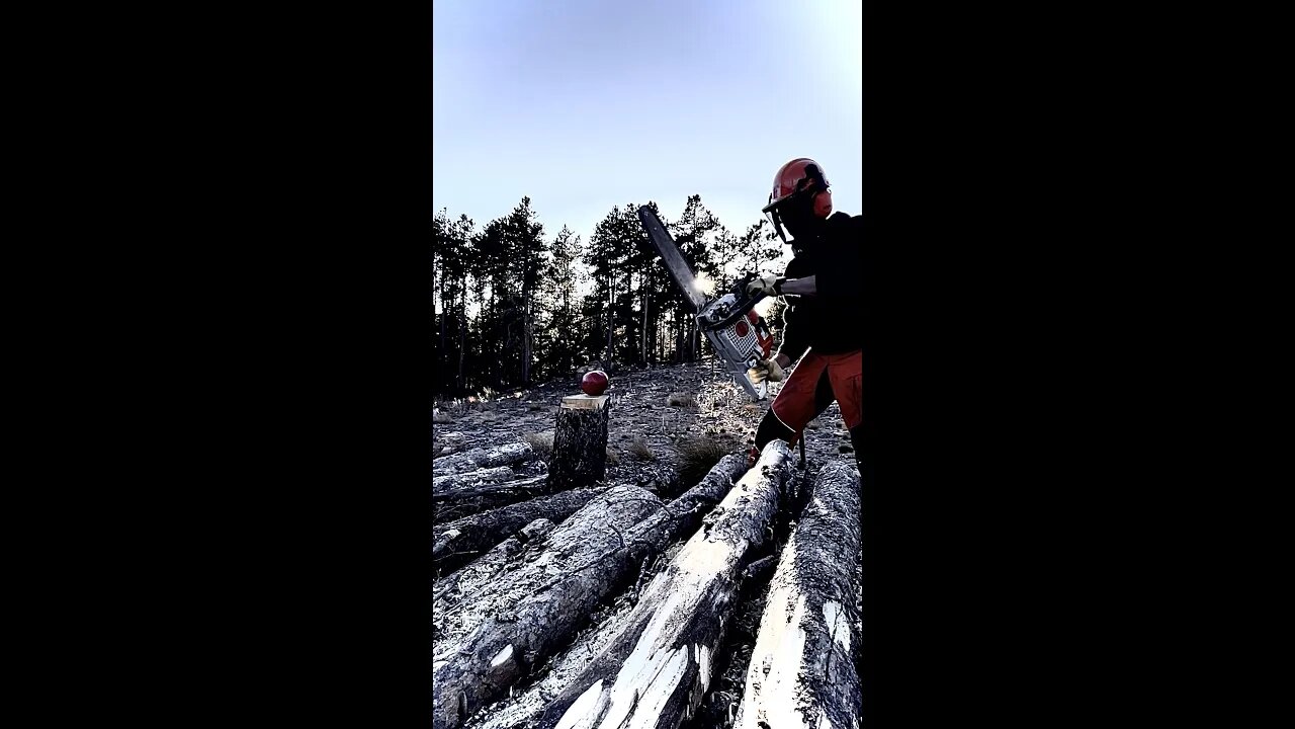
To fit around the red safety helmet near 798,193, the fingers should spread 0.28 m.
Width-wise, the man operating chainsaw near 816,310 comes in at 0.49 m.
